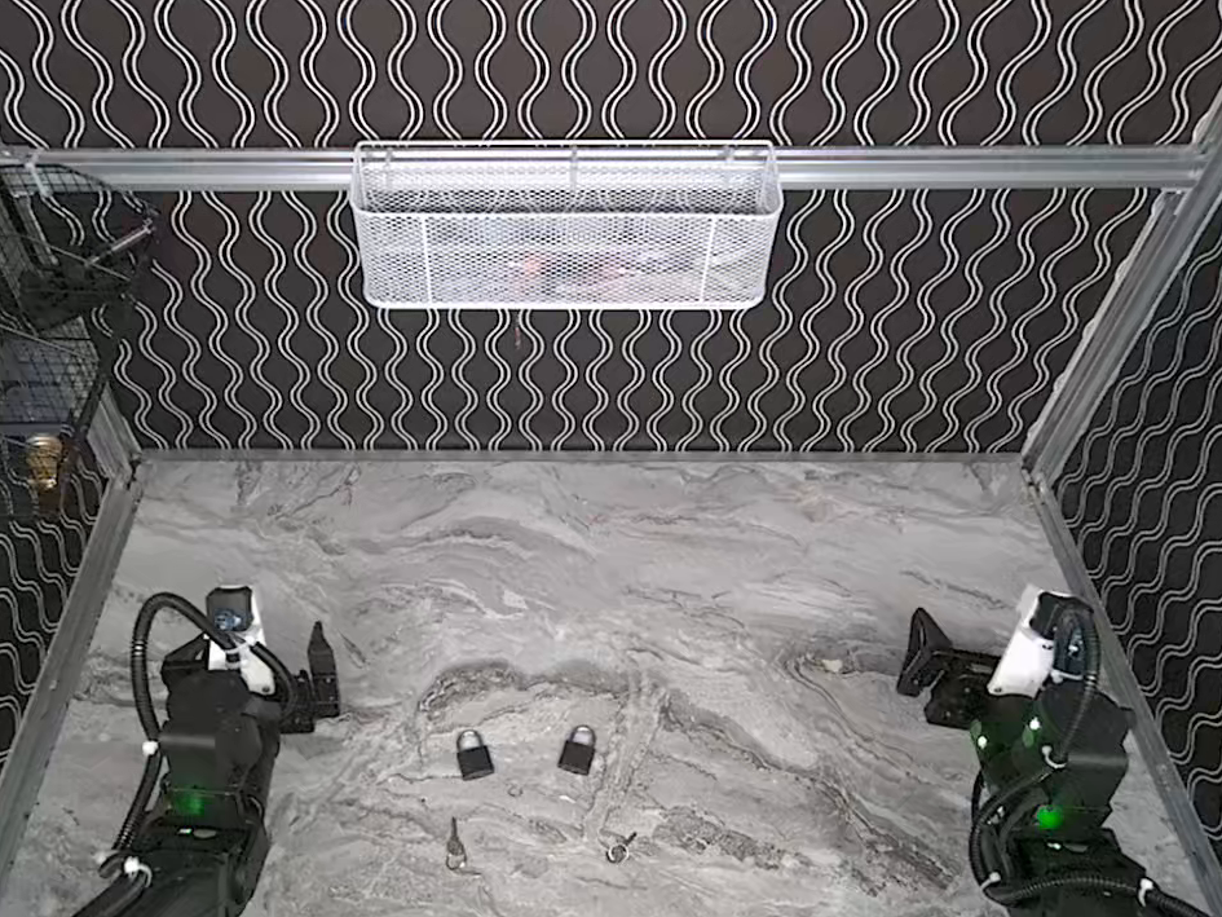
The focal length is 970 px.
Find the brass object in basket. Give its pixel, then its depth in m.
(44, 450), 0.820 m
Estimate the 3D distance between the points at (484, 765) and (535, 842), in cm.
9.2
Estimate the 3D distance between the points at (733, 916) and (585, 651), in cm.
31.4
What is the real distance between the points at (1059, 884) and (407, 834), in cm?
55.0
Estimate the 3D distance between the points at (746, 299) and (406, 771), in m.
0.567
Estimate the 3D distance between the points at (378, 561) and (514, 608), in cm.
17.1
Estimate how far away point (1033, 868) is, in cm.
64.8
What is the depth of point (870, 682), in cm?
102.2
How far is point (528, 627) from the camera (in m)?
1.056
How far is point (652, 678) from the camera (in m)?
1.022
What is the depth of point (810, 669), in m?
1.035
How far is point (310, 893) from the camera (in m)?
0.882
